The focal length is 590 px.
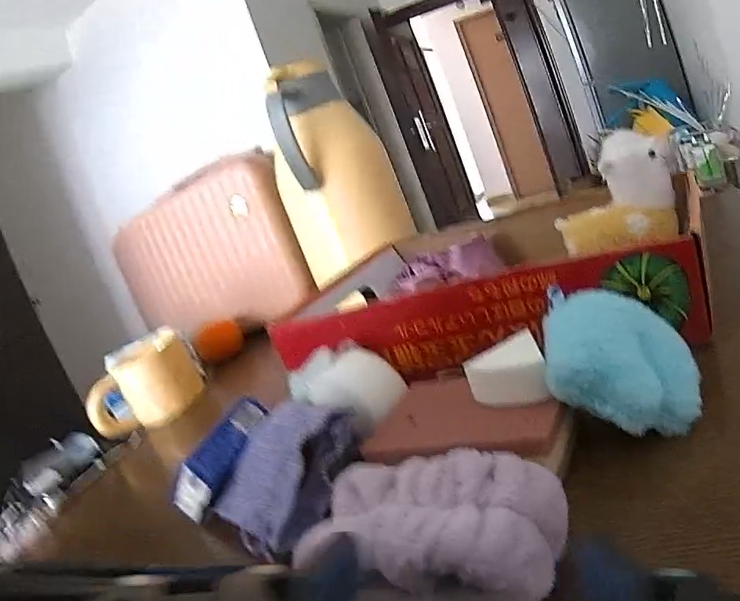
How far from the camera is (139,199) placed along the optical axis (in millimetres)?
3493

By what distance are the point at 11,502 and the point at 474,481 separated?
1.828 ft

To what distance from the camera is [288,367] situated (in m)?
0.471

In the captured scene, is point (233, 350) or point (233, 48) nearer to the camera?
point (233, 350)

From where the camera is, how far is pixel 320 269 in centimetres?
71.1

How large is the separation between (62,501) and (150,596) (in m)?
0.535

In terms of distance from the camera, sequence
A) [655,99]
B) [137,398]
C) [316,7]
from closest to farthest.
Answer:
1. [137,398]
2. [655,99]
3. [316,7]

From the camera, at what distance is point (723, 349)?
0.297 metres

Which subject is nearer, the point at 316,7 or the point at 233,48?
the point at 233,48

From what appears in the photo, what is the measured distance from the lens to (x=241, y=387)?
61.8 cm

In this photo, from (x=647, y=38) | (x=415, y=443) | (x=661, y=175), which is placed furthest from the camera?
(x=647, y=38)

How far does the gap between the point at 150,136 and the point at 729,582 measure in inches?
144.33

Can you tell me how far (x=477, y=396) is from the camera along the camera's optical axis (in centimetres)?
28.5

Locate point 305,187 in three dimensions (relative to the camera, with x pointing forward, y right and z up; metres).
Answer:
(0.652, -0.075, 0.128)

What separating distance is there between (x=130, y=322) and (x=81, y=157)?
120.5 cm

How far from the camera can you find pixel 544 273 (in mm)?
342

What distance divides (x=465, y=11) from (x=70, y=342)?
4.190m

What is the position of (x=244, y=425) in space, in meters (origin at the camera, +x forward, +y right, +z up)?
(0.370, -0.083, -0.078)

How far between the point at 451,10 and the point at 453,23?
0.417 ft

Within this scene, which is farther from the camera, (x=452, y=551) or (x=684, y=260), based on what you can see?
(x=684, y=260)

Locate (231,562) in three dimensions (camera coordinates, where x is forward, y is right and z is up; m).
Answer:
(0.298, -0.082, -0.142)

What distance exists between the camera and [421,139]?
14.679 ft

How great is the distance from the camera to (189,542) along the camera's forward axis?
1.117ft
